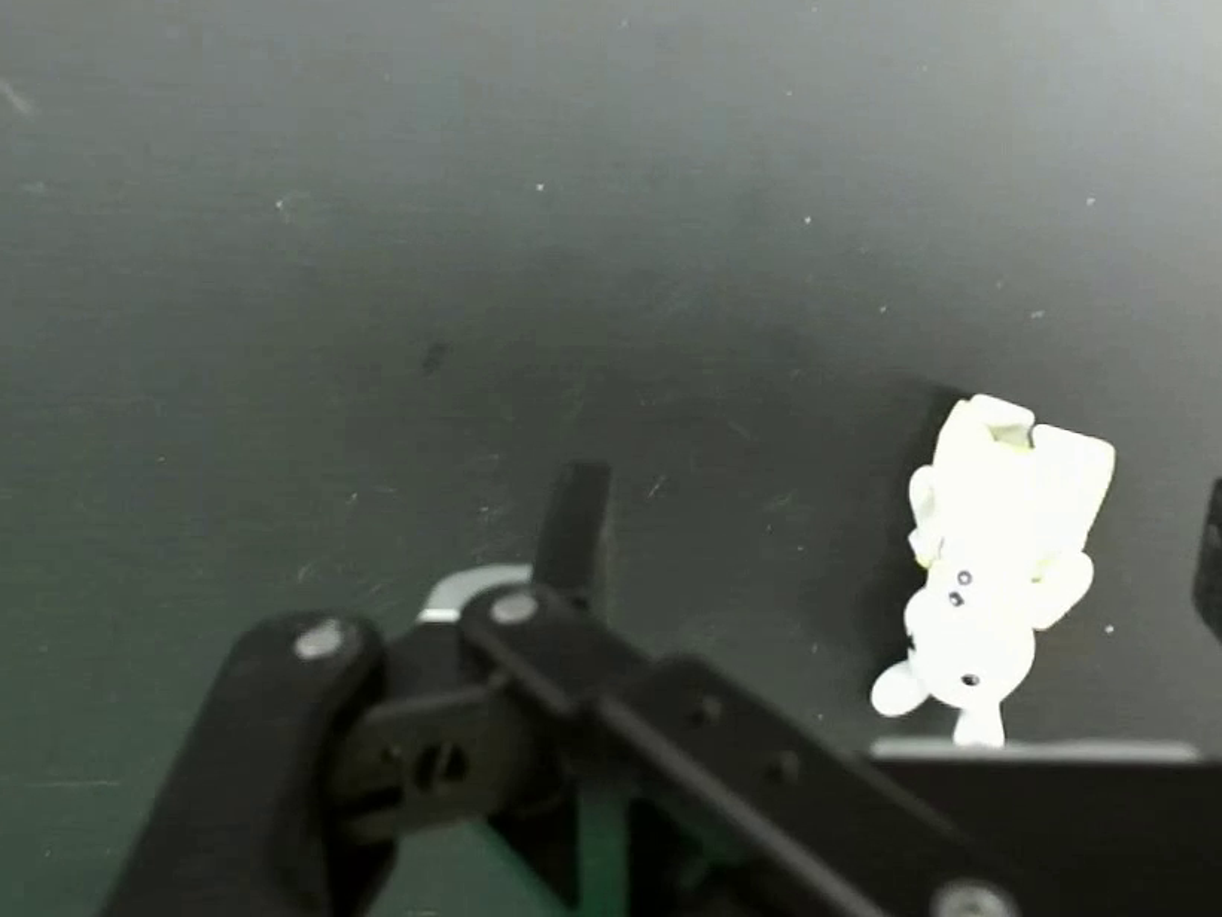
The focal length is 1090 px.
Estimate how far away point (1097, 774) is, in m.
0.10
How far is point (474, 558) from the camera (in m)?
0.30
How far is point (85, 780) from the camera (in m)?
0.33
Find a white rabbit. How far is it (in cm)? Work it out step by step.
Pixel: (999, 514)
Opposite edges: (915, 558), (1085, 592)
Span in pixels = √((1085 - 915)² + (592 - 558)²) = 173 px
Real span ≈ 4.2 cm
Depth = focal length × real span / span in pixels = 1090 × 4.2 / 173 = 26.5 cm
